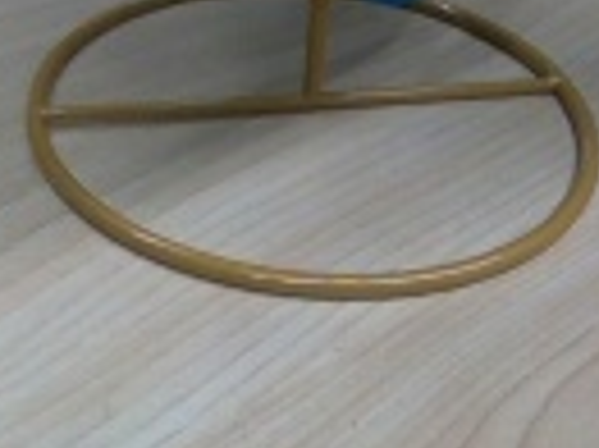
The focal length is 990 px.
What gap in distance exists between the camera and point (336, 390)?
205 millimetres

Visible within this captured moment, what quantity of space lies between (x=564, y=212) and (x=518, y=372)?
0.181 feet

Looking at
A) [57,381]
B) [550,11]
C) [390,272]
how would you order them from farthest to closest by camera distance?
[550,11], [390,272], [57,381]

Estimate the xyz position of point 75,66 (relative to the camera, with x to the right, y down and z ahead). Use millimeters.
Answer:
(-69, -48, 294)

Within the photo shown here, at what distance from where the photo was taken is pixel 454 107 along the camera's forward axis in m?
0.293

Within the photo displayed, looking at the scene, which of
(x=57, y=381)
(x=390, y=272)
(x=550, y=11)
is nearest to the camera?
(x=57, y=381)

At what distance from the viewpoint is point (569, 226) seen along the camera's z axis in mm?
252

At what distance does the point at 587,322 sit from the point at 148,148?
11.6cm

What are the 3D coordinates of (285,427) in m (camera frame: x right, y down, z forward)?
(-0.003, 0.039, 0.197)

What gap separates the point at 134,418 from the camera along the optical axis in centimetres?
19.4

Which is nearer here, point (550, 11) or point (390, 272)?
point (390, 272)

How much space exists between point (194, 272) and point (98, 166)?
4.8 centimetres

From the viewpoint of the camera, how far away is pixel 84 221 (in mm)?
238

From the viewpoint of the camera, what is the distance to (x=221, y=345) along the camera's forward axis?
0.212 m

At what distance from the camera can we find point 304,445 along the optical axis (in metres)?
0.194

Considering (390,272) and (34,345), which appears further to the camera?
(390,272)

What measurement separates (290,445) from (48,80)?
5.50 inches

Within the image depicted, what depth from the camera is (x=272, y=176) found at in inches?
10.23

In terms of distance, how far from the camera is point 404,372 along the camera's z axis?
21.1cm

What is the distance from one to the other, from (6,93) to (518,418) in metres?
0.166

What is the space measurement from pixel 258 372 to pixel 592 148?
0.400 ft

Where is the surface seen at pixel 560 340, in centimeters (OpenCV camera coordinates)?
(5.4, 2.4, 22.3)

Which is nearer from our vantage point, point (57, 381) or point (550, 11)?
point (57, 381)
